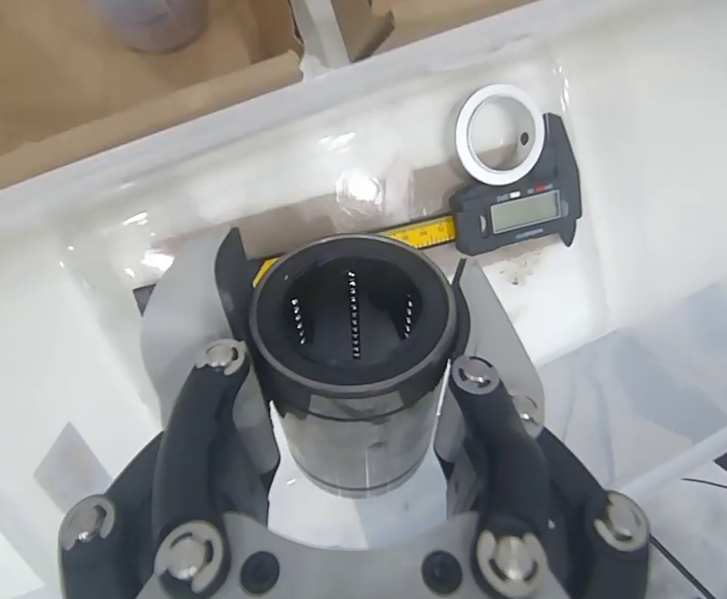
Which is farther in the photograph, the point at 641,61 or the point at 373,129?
the point at 641,61

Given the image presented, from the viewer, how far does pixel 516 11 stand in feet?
0.390

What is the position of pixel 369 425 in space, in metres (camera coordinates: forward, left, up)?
(0.105, -0.001, -0.030)

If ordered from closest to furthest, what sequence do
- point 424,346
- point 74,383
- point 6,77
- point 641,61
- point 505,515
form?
point 505,515 < point 424,346 < point 6,77 < point 74,383 < point 641,61

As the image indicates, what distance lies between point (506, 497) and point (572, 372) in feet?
0.726

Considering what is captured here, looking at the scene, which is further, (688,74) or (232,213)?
(688,74)

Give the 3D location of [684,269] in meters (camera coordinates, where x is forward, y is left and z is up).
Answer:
(0.283, -0.211, 0.019)

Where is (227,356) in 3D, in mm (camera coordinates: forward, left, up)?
(97, 31, -13)

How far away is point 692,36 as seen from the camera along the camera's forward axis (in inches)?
9.35

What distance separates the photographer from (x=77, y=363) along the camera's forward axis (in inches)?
8.13

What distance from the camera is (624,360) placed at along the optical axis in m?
0.261

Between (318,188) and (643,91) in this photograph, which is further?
(643,91)

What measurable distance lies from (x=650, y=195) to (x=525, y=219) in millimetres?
99

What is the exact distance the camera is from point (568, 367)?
27.1 centimetres

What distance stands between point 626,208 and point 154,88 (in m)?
0.266

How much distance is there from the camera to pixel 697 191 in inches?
10.55

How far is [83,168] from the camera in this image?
0.342 ft

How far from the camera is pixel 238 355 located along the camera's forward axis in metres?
0.098

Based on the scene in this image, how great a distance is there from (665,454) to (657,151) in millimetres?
174

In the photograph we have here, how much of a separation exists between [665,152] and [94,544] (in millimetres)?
319

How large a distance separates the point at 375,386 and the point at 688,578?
203.0cm

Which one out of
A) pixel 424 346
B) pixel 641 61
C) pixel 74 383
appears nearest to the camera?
pixel 424 346

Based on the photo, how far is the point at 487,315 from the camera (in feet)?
0.371
